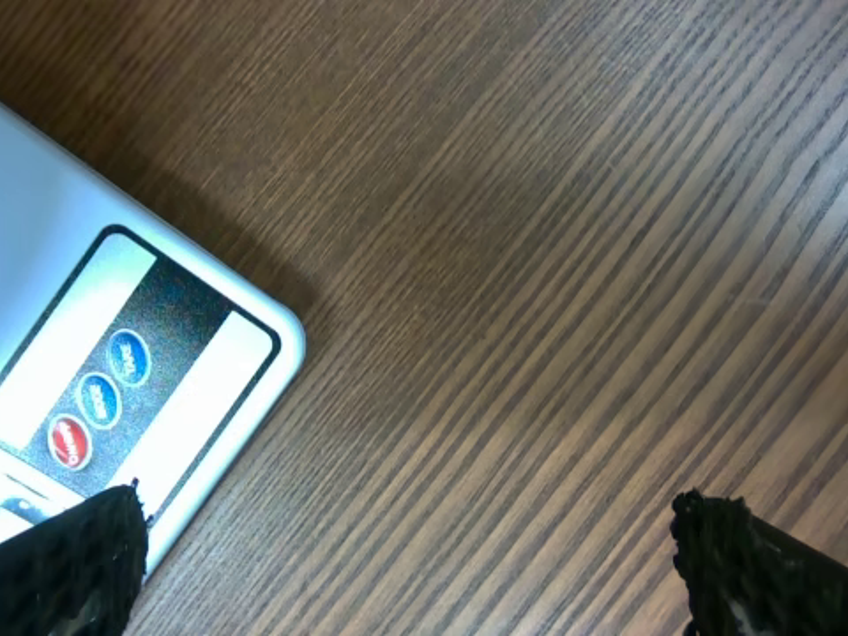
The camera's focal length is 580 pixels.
How should I move, left or right, to get my gripper in line with the scale located at x=53, y=382?
Left
From this vantage point, how far off is the scale located at x=53, y=382? (Unit: cm)
15.1 cm
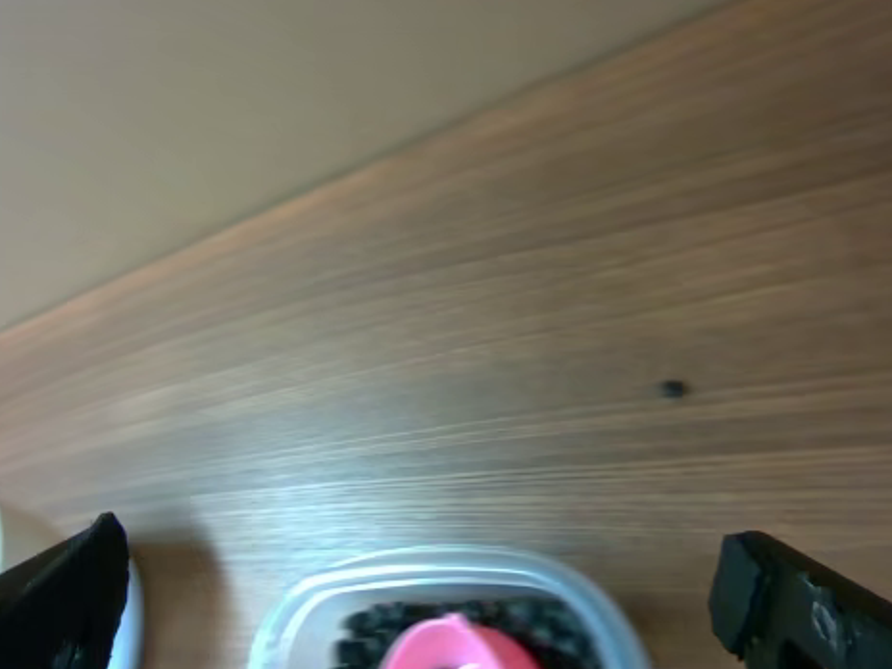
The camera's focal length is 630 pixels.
How should I move, left or right, to get my gripper in line with the tub located at x=325, y=596?
Left
From this vantage point, how far off is the tub located at x=325, y=596? (Unit: cm)
26.3 cm
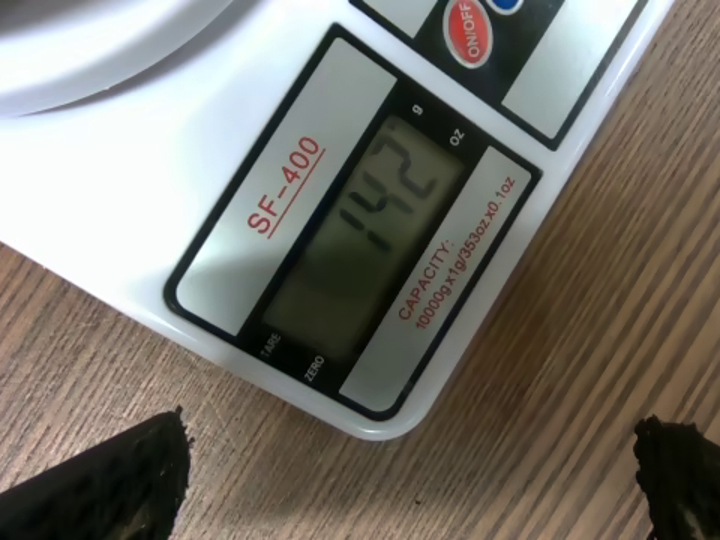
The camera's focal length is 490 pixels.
How should I move, left or right, to get my gripper in line with the black-framed grey display located at x=366, y=225?
Left
From this vantage point, how far off is the red button located at x=470, y=29? (Unit: cm)
10.5 cm
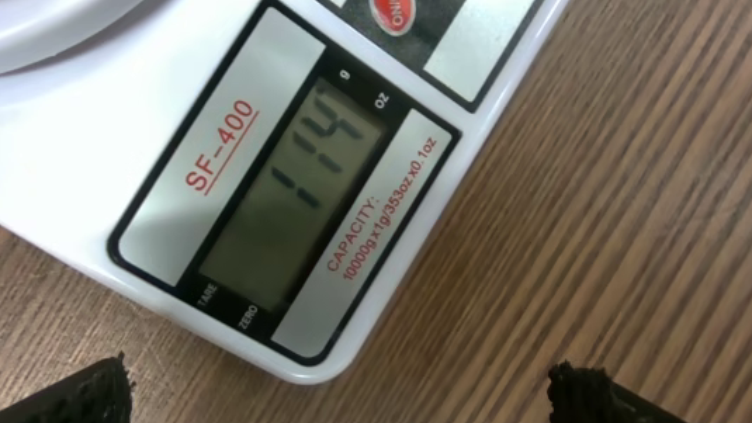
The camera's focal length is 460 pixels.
How should I move, left or right, to get my gripper in line with the scale located at x=70, y=155?
Left
From this vantage point, how far off is the scale located at x=70, y=155? (Unit: cm)
9.5 cm
